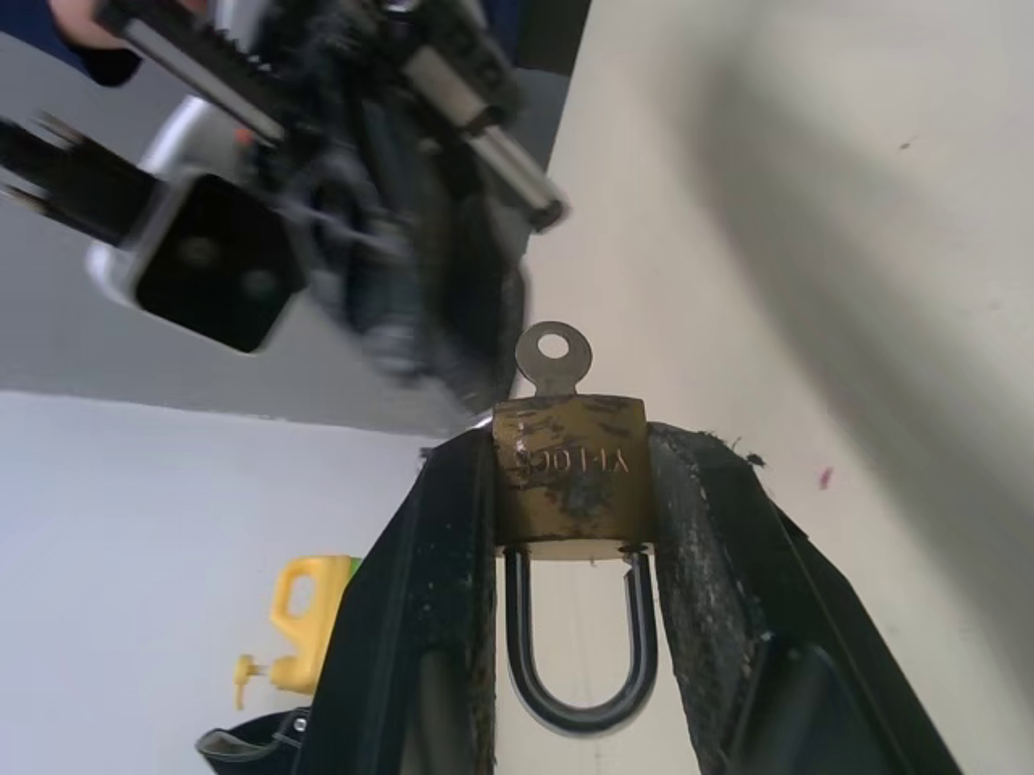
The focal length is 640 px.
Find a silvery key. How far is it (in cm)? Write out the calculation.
Position in the image: (553, 354)
Opposite edges: (517, 358), (592, 358)
Apparent size = 592 - 517 = 75 px
True size ≈ 1.3 cm
Depth = focal length * true size / apparent size = 640 * 1.3 / 75 = 11.1 cm
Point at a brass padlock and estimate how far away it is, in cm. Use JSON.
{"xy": [569, 470], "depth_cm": 8.6}
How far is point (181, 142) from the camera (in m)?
0.158
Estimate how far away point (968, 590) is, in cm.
12.5
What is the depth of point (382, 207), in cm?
10.5
